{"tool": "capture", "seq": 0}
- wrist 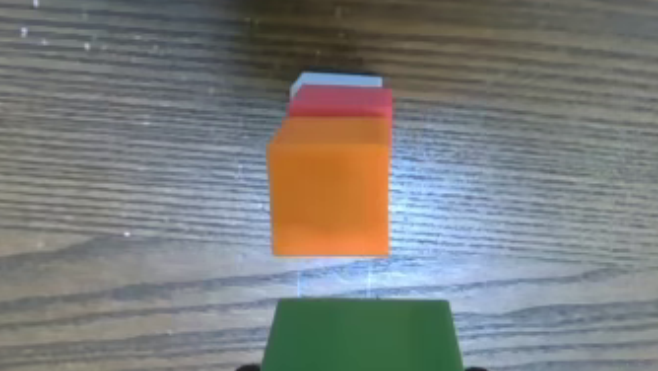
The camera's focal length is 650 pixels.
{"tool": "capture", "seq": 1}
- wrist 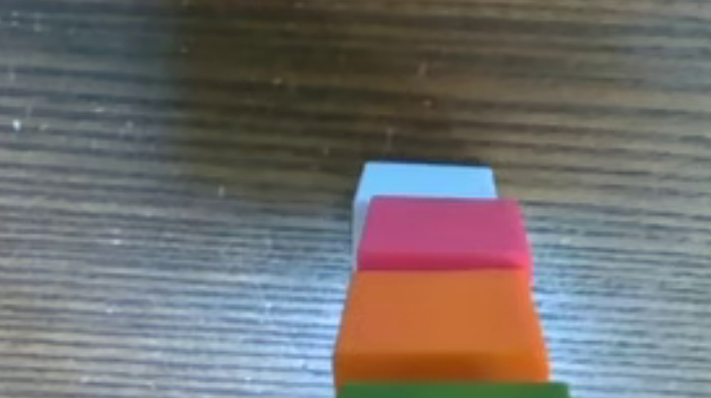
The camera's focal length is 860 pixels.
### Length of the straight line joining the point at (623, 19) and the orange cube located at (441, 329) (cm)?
8.7

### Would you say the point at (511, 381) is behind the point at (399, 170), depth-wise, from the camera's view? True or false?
False.

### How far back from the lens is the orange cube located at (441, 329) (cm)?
10.5

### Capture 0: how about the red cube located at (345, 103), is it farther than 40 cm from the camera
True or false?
False.

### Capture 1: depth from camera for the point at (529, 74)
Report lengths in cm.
16.7

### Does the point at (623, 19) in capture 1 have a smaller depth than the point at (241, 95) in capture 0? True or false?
True.

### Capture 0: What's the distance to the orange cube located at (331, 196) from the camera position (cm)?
14.2

